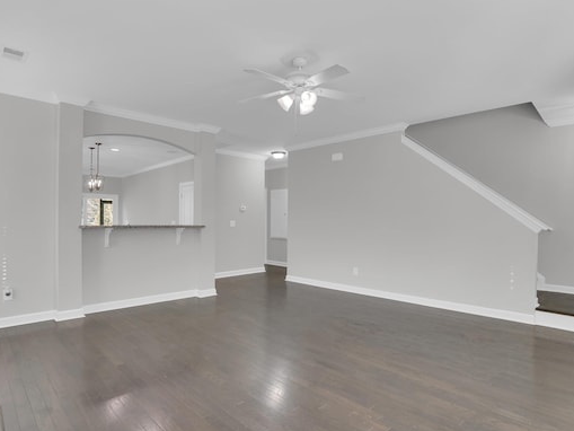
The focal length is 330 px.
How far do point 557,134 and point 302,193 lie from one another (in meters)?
4.21

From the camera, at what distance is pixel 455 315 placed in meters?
4.35

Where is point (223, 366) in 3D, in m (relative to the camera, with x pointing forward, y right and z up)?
(2.85, -0.55, -1.31)

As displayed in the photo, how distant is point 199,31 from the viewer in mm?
2704

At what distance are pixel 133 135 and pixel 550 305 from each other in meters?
6.10

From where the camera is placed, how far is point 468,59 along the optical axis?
10.2 feet

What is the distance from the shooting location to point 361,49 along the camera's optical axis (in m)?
2.94

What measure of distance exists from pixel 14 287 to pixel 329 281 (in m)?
4.57

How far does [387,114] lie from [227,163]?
386 cm

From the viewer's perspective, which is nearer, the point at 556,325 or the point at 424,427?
the point at 424,427

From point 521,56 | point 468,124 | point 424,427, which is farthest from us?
point 468,124

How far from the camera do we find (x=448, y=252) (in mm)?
4686

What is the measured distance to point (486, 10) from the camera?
94.1 inches

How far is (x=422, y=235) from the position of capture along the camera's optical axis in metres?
4.94

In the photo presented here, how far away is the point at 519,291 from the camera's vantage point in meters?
4.05

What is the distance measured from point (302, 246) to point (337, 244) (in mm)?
848

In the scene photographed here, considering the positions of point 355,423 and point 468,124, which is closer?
point 355,423

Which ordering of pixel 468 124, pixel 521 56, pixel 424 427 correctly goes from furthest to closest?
pixel 468 124
pixel 521 56
pixel 424 427

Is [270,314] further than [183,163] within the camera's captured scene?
No

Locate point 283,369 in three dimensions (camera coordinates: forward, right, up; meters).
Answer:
(2.78, -0.03, -1.31)

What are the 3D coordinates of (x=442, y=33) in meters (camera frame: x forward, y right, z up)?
(2.67, 1.25, 1.46)

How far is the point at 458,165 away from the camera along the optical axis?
594 centimetres

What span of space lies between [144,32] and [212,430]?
2967 millimetres
